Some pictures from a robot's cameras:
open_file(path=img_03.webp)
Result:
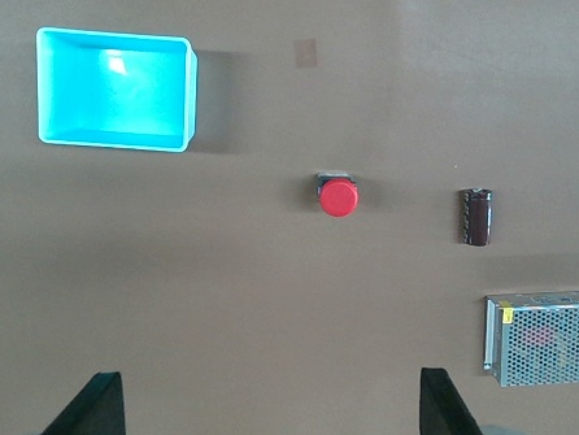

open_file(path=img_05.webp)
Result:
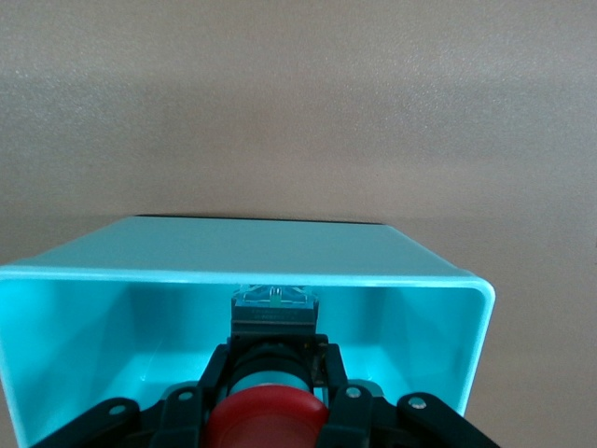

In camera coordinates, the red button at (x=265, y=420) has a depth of 0.092 metres.
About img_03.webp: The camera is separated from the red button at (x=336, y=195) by 0.497 metres.
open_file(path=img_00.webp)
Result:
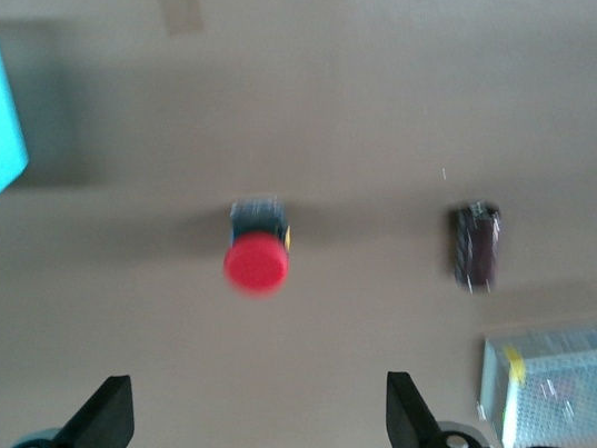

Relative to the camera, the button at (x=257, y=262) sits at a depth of 0.251 metres.
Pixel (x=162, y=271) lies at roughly 0.335 metres from the camera.
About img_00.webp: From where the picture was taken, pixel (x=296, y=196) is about 0.317 metres away.
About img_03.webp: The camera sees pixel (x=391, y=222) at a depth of 0.580 metres.
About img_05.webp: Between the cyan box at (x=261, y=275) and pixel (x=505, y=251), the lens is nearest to the cyan box at (x=261, y=275).
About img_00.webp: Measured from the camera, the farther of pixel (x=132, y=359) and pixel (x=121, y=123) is pixel (x=132, y=359).
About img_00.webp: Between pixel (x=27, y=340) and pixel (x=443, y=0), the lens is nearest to pixel (x=443, y=0).
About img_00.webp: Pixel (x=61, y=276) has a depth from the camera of 0.330 metres.
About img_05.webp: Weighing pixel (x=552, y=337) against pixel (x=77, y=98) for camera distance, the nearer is pixel (x=77, y=98).
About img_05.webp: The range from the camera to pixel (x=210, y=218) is 0.164 metres.
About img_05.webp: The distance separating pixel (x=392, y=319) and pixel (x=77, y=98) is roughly 0.167 metres.
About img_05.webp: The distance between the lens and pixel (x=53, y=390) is 0.120 metres.
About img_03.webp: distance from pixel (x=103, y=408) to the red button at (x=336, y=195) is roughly 0.378 metres
